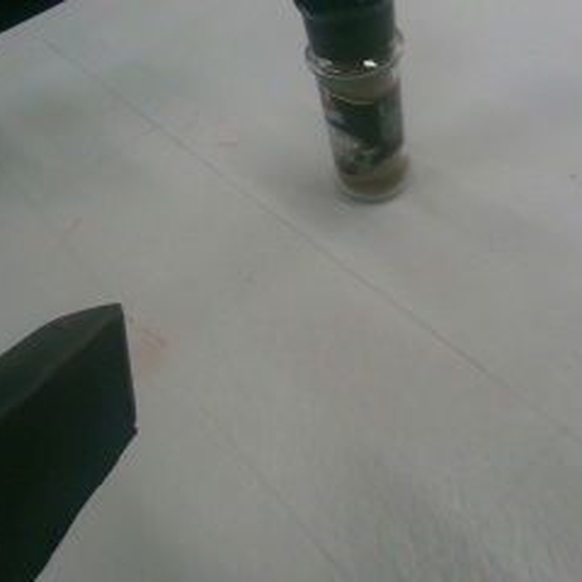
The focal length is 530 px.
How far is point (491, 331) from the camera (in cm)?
22.6
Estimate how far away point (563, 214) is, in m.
0.26
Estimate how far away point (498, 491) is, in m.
0.19
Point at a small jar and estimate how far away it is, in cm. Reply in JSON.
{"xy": [352, 54], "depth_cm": 21.0}
